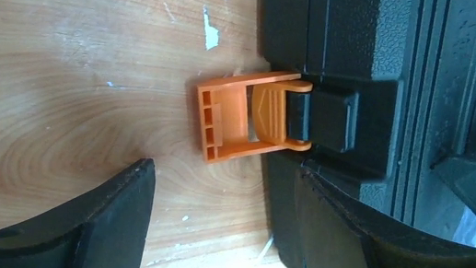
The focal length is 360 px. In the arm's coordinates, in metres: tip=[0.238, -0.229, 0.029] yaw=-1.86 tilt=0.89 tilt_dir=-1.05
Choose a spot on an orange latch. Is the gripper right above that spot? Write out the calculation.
Orange latch: at (223, 106)
Where the gripper would land: (192, 157)
Gap right in the image ≈ 0.013 m
Gap up in the image ≈ 0.024 m
Image right, in the arm's axes = (cos(yaw), sin(yaw)) = (cos(-1.86), sin(-1.86)) = (-0.285, -0.958)
Image up, in the arm's axes = (-sin(yaw), cos(yaw)) = (0.958, -0.285)
Move = gap right × image right + gap up × image up = 0.013 × (-0.285, -0.958) + 0.024 × (0.958, -0.285) = (0.019, -0.019) m
New position = tip + move = (0.238, -0.229) + (0.019, -0.019) = (0.257, -0.248) m
Distance to move = √(0.019² + (-0.019)²) = 0.027 m
Lined up (within 0.02 m)? 0.027 ≥ 0.02, so no
